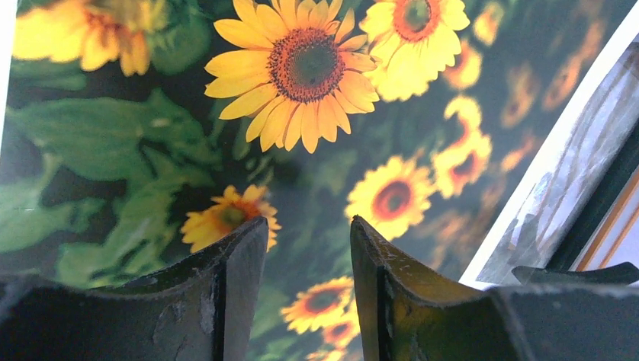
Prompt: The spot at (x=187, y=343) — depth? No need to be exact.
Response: The camera is separated from the spot at (x=187, y=343) by 6cm.

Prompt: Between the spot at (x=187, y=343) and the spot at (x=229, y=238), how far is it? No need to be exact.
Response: The Euclidean distance from the spot at (x=229, y=238) to the spot at (x=187, y=343) measures 5cm.

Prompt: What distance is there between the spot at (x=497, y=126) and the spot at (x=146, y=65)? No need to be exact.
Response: The 3D distance between the spot at (x=497, y=126) and the spot at (x=146, y=65) comes to 19cm.

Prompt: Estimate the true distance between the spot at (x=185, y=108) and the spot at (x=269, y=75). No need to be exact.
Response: In the real scene, the spot at (x=185, y=108) and the spot at (x=269, y=75) are separated by 3cm, point to point.

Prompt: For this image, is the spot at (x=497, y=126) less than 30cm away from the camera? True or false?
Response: true

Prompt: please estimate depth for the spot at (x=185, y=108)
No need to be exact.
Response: Along the camera's viewing axis, the spot at (x=185, y=108) is 11cm out.

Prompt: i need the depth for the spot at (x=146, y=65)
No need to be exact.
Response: The depth at the spot at (x=146, y=65) is 10cm.

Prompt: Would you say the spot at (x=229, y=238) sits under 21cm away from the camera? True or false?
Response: true

